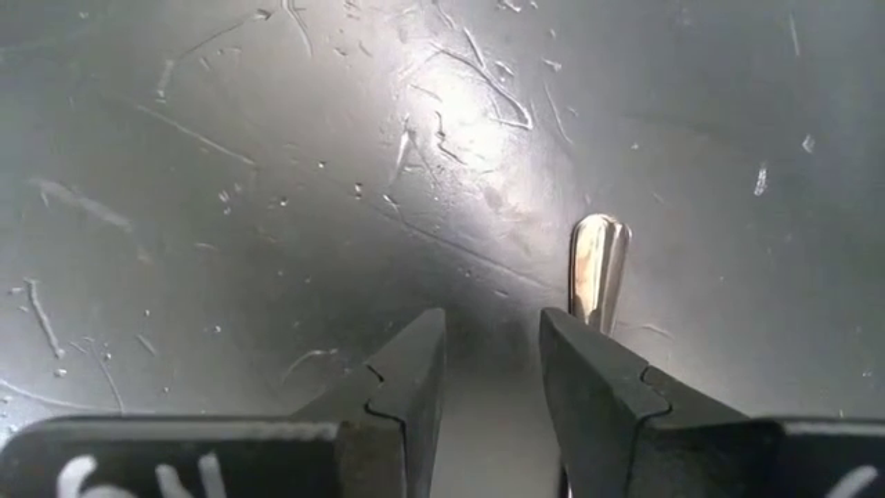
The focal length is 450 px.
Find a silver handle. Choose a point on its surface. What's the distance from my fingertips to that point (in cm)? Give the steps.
Where the fingertips would meet: at (493, 329), depth ≈ 10.9 cm
Silver handle: at (596, 270), depth ≈ 12.9 cm
Ahead = object depth - fingertip depth = 12.9 - 10.9 = 2.0 cm
Right of the fingertips ≈ 3.2 cm
Down from the fingertips ≈ -1.3 cm
Distance = √(ahead² + right² + down²) = √(2.0² + 3.2² + (-1.3)²) = 4.0 cm
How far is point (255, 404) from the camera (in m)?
0.128
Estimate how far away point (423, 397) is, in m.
0.076
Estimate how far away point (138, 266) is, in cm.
12.6
